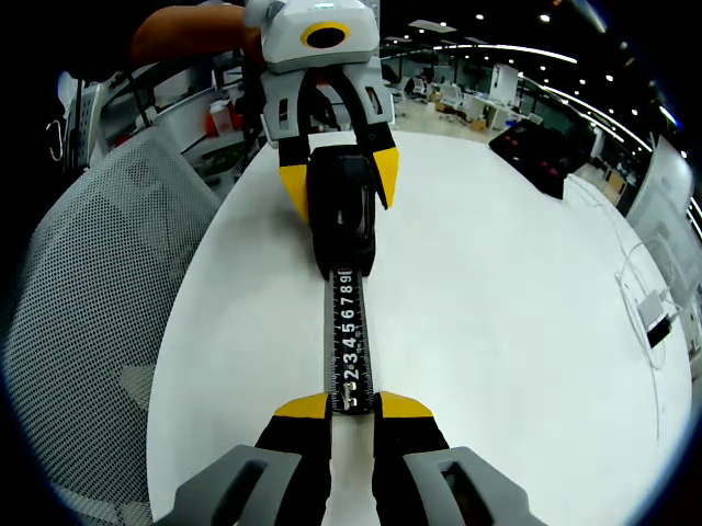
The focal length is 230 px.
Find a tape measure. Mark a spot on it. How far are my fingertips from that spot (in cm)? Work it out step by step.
Where the fingertips would meet: pixel (359, 384), depth ≈ 12.5 cm
Tape measure: pixel (352, 393), depth ≈ 11.4 cm
Forward = object depth - fingertip depth = 11.4 - 12.5 = -1.1 cm
Right of the fingertips ≈ -0.4 cm
Down from the fingertips ≈ 0.0 cm
Straight-line distance = √(forward² + right² + down²) = √((-1.1)² + (-0.4)² + 0.0²) = 1.2 cm
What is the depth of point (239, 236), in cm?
21.3
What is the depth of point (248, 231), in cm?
21.6
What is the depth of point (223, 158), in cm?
122.2
